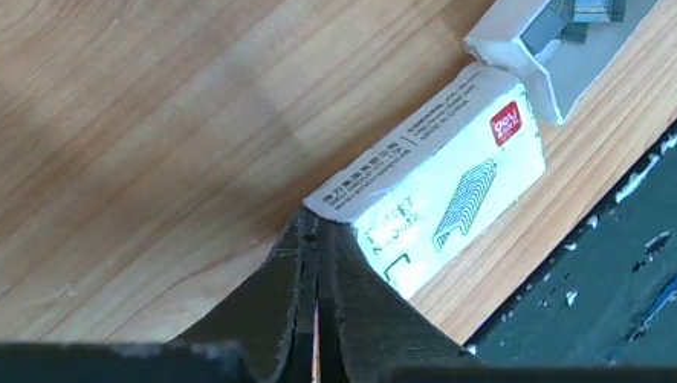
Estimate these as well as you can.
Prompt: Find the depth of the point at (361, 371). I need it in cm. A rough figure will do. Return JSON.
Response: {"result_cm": 7}

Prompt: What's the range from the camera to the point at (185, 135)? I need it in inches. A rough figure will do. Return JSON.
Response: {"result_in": 5}

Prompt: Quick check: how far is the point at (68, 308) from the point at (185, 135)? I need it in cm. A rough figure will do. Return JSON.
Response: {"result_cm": 4}

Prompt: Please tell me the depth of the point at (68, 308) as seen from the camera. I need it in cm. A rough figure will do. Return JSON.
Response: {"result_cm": 13}

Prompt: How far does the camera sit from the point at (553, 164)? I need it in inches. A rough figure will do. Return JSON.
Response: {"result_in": 8}

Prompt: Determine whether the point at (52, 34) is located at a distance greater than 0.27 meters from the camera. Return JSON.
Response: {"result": false}

